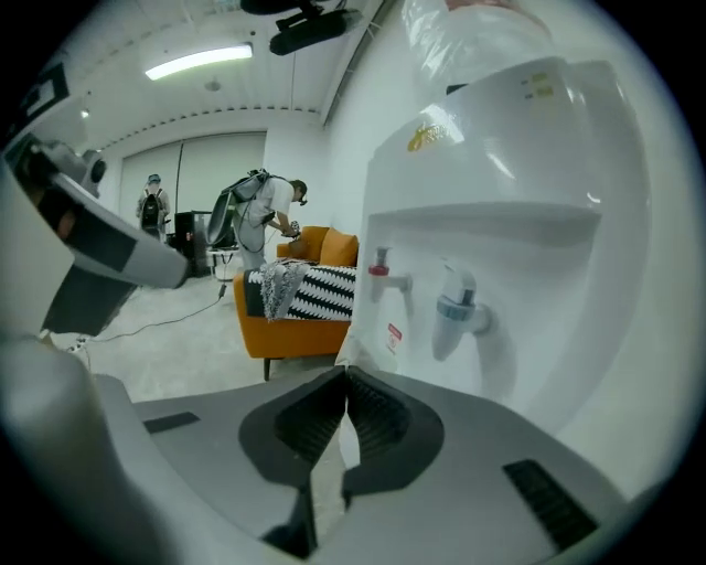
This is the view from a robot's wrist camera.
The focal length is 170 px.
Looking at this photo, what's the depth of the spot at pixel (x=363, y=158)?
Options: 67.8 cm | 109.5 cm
109.5 cm

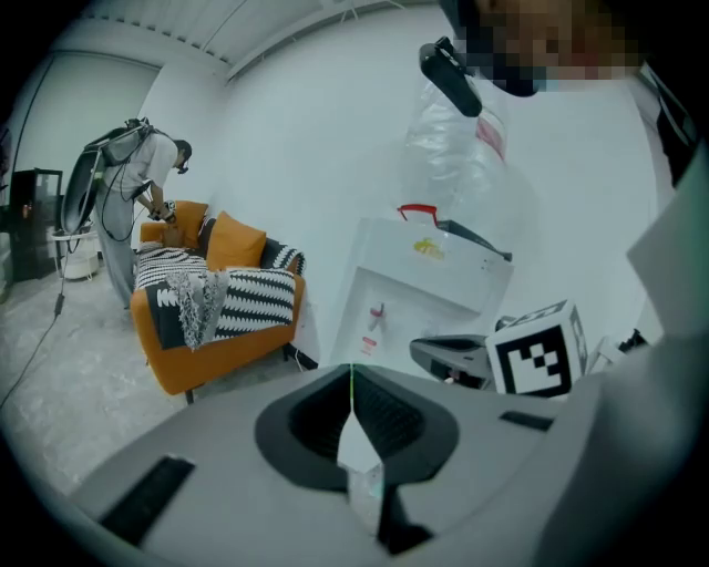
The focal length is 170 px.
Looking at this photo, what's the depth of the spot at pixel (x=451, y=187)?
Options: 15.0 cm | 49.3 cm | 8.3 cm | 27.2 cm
27.2 cm

